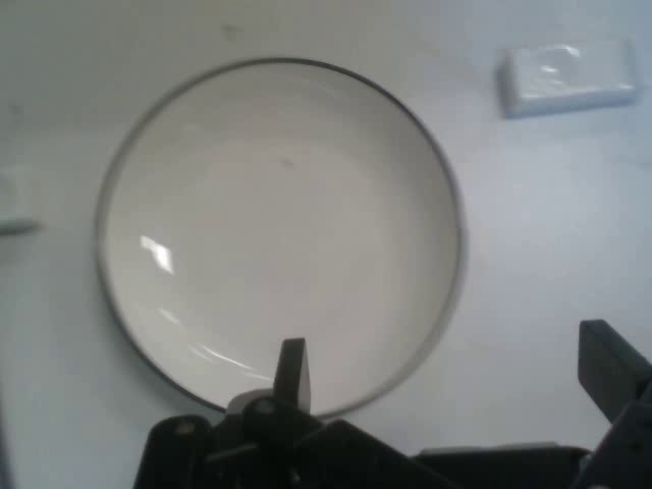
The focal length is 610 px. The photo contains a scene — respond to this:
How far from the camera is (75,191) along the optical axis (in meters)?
0.341

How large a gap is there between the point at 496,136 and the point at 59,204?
0.799 ft

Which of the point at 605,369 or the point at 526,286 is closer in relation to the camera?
the point at 605,369

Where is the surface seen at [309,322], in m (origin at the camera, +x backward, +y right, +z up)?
(-0.326, -0.009, -0.042)

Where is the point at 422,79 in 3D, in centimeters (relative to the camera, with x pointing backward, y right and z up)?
(-34.9, 5.4, 9.3)

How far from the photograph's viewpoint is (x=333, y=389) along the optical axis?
0.313 m

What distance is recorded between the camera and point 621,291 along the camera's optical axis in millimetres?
329

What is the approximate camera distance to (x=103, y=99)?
34.9 cm

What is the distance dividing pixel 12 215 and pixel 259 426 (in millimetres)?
261

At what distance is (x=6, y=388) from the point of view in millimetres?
324

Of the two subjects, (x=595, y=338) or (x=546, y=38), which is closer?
(x=595, y=338)

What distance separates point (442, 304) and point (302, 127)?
0.400 ft

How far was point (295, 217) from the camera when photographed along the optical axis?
0.335 metres

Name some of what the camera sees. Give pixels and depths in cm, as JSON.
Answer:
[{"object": "plate", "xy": [279, 234], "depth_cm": 33.4}]

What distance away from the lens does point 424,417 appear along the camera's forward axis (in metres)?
0.320

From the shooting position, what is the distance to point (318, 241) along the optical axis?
1.093ft

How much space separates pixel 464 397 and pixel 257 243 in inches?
5.34
